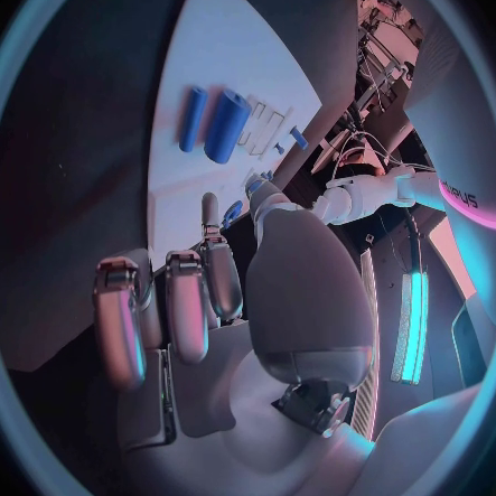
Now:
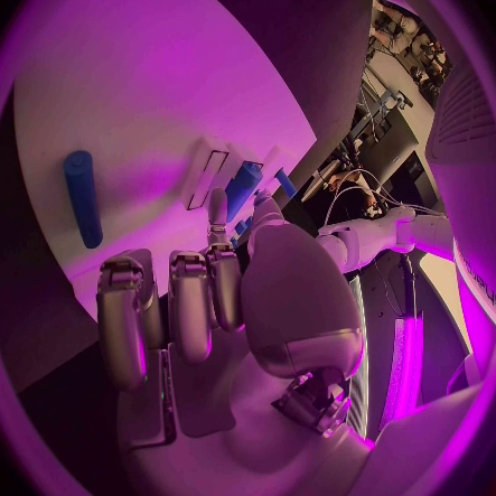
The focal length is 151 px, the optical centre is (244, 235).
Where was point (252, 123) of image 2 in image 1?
[277, 88]
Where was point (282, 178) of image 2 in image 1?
[297, 135]
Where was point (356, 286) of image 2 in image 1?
[367, 259]
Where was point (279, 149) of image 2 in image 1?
[293, 109]
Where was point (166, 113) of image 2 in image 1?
[236, 77]
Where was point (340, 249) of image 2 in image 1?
[345, 197]
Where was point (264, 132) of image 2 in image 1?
[284, 95]
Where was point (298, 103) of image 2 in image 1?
[306, 75]
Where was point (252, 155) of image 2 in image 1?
[277, 109]
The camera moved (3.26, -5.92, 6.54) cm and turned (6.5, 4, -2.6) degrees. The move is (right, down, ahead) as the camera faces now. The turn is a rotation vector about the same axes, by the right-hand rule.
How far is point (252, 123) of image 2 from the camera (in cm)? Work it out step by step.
Match in image 1: (277, 88)
Lens distortion: too large to triangulate
Estimated depth: about 12.4 cm
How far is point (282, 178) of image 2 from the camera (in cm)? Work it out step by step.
Match in image 1: (297, 135)
Lens distortion: too large to triangulate
Estimated depth: about 24.0 cm
